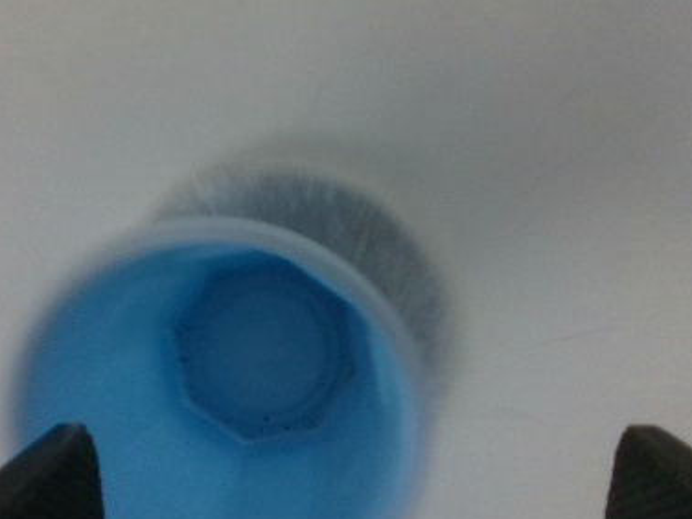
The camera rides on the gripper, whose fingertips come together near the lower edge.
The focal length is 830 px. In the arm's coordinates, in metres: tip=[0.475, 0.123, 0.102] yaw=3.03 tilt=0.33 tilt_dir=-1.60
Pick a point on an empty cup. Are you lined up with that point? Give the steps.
Empty cup: pixel (262, 383)
Where the gripper would land: (340, 394)
Gap right in the picture ≈ -0.019 m
Gap up in the picture ≈ 0.002 m
Picture right, in the arm's axes = (cos(yaw), sin(yaw)) = (cos(3.03), sin(3.03)) = (-0.994, 0.111)
Picture up, in the arm's axes = (-sin(yaw), cos(yaw)) = (-0.111, -0.994)
Move = gap right × picture right + gap up × picture up = -0.019 × (-0.994, 0.111) + 0.002 × (-0.111, -0.994) = (0.019, -0.004) m
New position = tip + move = (0.475, 0.123) + (0.019, -0.004) = (0.494, 0.119) m
Distance to move = √(0.019² + (-0.004)²) = 0.019 m
Lined up (within 0.02 m)? 0.019 < 0.02, so yes
